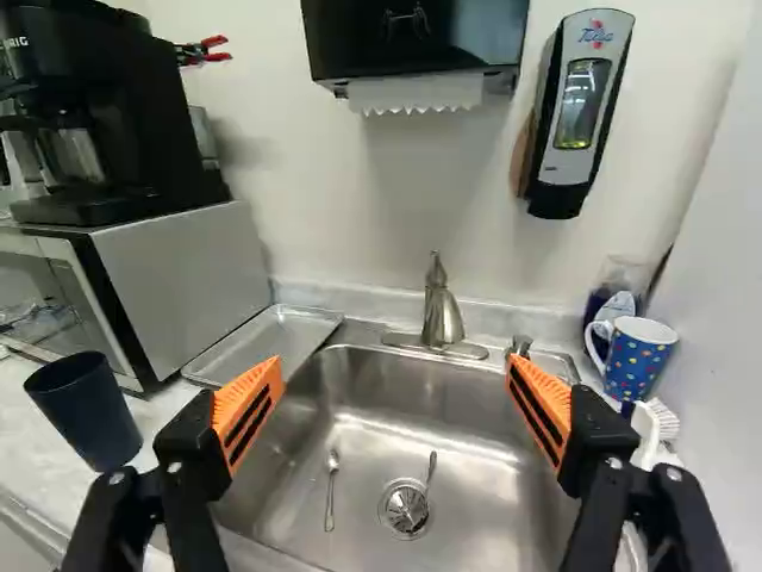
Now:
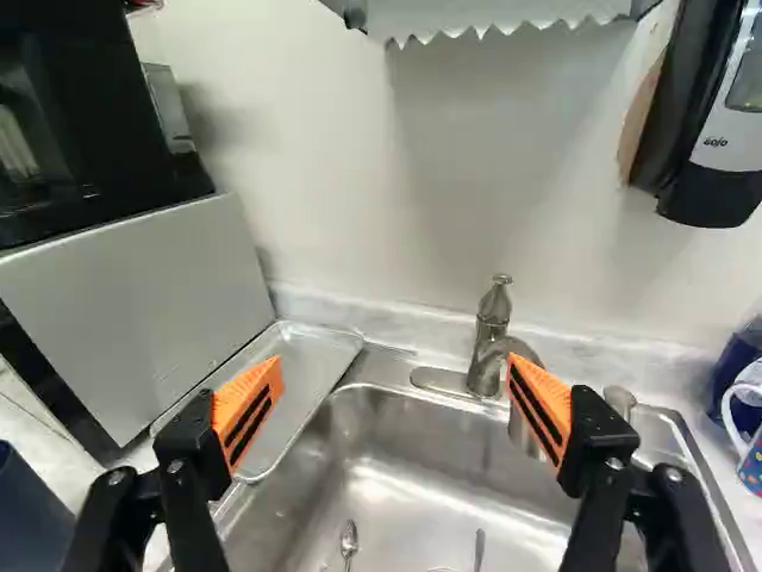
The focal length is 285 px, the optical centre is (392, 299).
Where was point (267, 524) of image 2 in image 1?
[272, 435]
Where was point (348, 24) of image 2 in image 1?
[336, 96]
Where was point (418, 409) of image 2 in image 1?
[386, 361]
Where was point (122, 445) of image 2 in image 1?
[161, 380]
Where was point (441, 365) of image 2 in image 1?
[403, 330]
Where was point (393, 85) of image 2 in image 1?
[365, 128]
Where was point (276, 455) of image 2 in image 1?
hidden
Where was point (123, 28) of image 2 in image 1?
[178, 81]
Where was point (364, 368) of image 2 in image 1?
[344, 335]
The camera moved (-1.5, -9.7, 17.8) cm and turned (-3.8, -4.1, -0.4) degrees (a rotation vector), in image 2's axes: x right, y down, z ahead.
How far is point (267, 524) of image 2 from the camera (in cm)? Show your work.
Match in image 1: (272, 435)
Lens distortion: small
Without the rotation = (272, 435) rotated by (3.8, 4.1, 0.4) degrees = (297, 409)
Disparity in y = 409 - 524 = -115 px
Pixels from centre = 409 - 299 = 110 px
Depth = (focal length · move down - pixels from centre · move ahead) / disparity = (285 · (-9.7) - 110 · 17.8) / (-115) = (-2764.5 - 1958) / (-115) = -4722.5 / (-115) = 41.1 cm
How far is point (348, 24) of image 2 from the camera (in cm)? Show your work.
Match in image 1: (336, 96)
Lens distortion: small
Without the rotation = (336, 96) rotated by (3.8, 4.1, 0.4) degrees = (356, 68)
Disparity in y = 68 - 24 = 44 px
Pixels from centre = 68 - 299 = -231 px
Depth = (focal length · move down - pixels from centre · move ahead) / disparity = (285 · (-9.7) - (-231) · 17.8) / 44 = (-2764.5 - (-4111.8)) / 44 = 1347.3 / 44 = 30.6 cm
